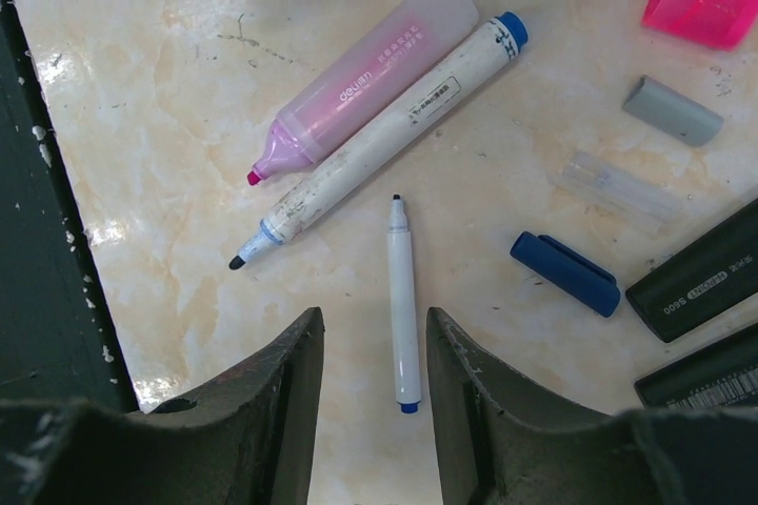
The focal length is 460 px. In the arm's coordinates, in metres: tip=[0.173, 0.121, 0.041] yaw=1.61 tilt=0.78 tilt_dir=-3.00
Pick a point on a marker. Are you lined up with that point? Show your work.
Marker: at (487, 49)
Where the gripper would land if it went straight down: (385, 300)
Gap right in the image: about 0.037 m
Gap up in the image: about 0.090 m
Image right, in the arm's axes = (cos(yaw), sin(yaw)) = (cos(1.61), sin(1.61)) = (-0.039, 0.999)
Image up, in the arm's axes = (-sin(yaw), cos(yaw)) = (-0.999, -0.039)
Move = gap right * image right + gap up * image up = 0.037 * (-0.039, 0.999) + 0.090 * (-0.999, -0.039) = (-0.091, 0.033) m
Target = tip + move = (0.173, 0.121) + (-0.091, 0.033) = (0.082, 0.154) m
Distance to move = sqrt((-0.091)^2 + 0.033^2) = 0.097 m
Lined up (within 0.02 m)? 0.097 >= 0.02, so no
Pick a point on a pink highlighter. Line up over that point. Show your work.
Pink highlighter: at (425, 26)
Where the gripper would land if it went straight down: (385, 300)
Gap right in the image: about 0.016 m
Gap up in the image: about 0.098 m
Image right, in the arm's axes = (cos(yaw), sin(yaw)) = (cos(1.61), sin(1.61)) = (-0.039, 0.999)
Image up, in the arm's axes = (-sin(yaw), cos(yaw)) = (-0.999, -0.039)
Move = gap right * image right + gap up * image up = 0.016 * (-0.039, 0.999) + 0.098 * (-0.999, -0.039) = (-0.099, 0.012) m
Target = tip + move = (0.173, 0.121) + (-0.099, 0.012) = (0.074, 0.133) m
Distance to move = sqrt((-0.099)^2 + 0.012^2) = 0.100 m
Lined up before moving (within 0.02 m)? 0.100 >= 0.02, so no
